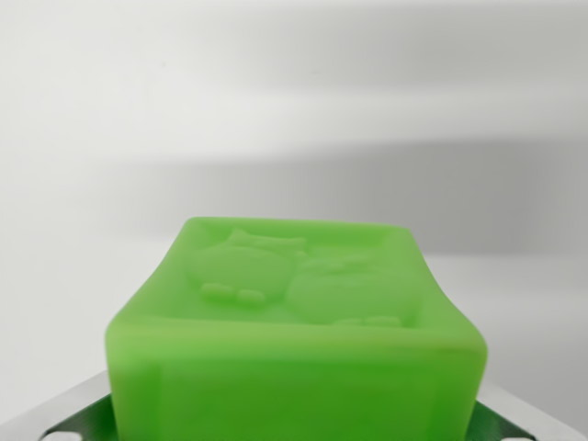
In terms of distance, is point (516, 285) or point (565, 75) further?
point (516, 285)

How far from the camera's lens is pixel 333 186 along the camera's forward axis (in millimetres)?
229

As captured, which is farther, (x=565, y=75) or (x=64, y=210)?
(x=64, y=210)

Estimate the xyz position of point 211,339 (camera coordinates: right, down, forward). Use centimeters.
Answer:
(-1.3, 1.7, 6.9)

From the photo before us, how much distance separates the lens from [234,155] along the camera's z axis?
224 millimetres

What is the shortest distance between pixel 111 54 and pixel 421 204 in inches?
6.33

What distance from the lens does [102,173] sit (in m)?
0.227

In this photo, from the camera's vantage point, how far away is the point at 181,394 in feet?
0.240

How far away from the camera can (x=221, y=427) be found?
0.250 feet

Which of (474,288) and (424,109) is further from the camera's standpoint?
(474,288)

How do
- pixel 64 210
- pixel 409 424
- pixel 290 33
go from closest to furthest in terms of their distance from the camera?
1. pixel 409 424
2. pixel 290 33
3. pixel 64 210

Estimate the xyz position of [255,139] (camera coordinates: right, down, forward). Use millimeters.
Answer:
(-21, -40, 222)

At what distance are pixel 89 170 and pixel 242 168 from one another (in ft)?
0.242

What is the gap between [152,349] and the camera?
6.9 centimetres

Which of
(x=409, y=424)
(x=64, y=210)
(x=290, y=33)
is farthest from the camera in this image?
(x=64, y=210)

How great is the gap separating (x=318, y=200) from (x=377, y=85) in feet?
0.199

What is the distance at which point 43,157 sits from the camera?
225 mm

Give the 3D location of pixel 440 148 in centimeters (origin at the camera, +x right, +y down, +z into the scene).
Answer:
(6.7, -3.5, 22.3)

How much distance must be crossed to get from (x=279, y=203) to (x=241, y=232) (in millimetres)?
134

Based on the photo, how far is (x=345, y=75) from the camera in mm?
213

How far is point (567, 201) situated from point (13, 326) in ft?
0.966

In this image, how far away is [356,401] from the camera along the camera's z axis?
2.91 inches

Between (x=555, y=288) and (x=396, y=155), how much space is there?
111mm
